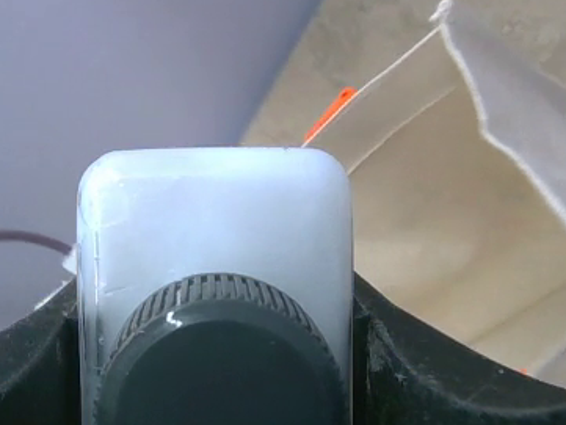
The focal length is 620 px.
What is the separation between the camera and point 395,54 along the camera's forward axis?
636mm

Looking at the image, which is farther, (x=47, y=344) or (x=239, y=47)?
(x=239, y=47)

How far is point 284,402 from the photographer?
85 millimetres

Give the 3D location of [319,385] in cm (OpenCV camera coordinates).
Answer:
(0.5, 2.4, 8.7)

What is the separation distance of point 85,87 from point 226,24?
189 mm

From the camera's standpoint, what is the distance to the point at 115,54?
69.5 cm

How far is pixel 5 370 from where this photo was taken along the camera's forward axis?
78 millimetres

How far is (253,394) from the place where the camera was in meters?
0.085

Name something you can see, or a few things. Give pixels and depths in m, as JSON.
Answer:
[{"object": "bottle", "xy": [214, 272], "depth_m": 0.101}]

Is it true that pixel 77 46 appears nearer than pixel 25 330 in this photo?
No

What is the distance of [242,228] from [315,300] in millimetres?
18

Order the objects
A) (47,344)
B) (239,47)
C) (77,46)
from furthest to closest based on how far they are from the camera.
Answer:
1. (239,47)
2. (77,46)
3. (47,344)

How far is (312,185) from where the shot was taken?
108mm

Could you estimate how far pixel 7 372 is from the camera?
0.254 ft

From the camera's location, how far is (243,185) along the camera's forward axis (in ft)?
0.348

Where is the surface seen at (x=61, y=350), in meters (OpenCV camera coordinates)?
(-0.034, 0.021, 0.092)

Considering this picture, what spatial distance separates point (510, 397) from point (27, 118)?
0.695 meters

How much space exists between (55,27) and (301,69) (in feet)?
0.944
